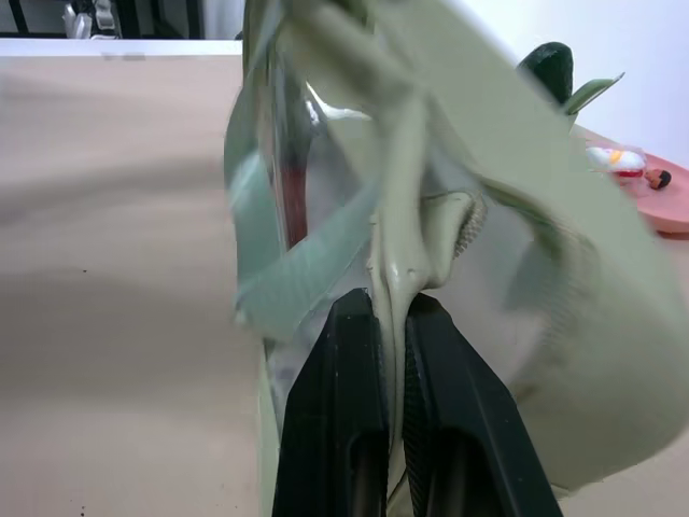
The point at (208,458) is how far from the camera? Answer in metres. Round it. about 0.19 m
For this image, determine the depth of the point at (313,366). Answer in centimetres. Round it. about 7 cm
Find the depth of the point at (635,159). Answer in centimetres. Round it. about 50 cm
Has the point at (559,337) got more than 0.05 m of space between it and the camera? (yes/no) yes
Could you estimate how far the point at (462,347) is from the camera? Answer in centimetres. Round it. about 7 cm
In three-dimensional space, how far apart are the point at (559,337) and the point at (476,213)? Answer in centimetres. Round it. about 3 cm
